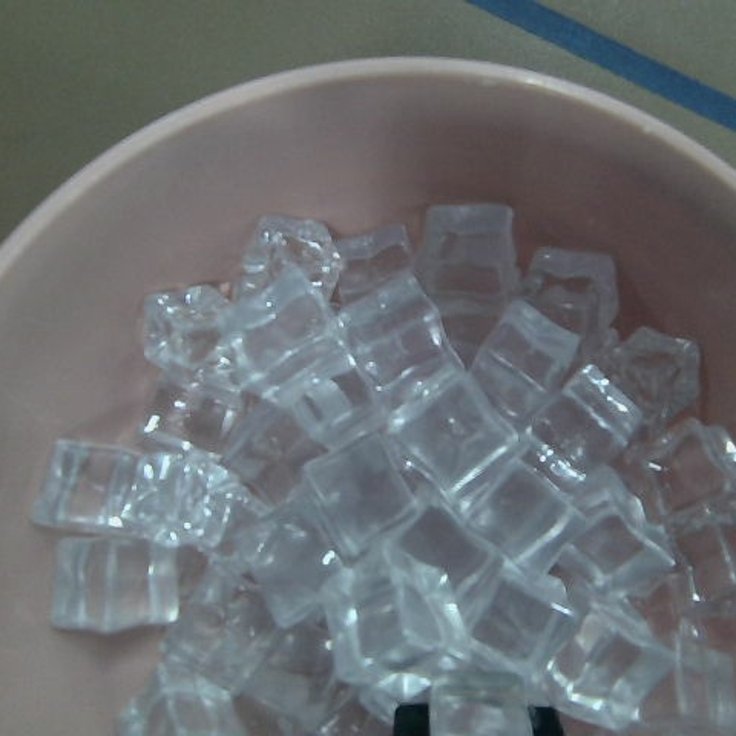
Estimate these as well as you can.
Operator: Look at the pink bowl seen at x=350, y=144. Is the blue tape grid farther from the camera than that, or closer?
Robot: farther
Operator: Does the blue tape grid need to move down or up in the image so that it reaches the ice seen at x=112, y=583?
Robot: down
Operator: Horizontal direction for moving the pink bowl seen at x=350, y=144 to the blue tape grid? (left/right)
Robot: right
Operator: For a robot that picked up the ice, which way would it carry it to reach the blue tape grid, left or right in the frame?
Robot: right
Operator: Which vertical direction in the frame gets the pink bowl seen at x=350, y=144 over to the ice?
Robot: down
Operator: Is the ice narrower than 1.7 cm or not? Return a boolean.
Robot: false
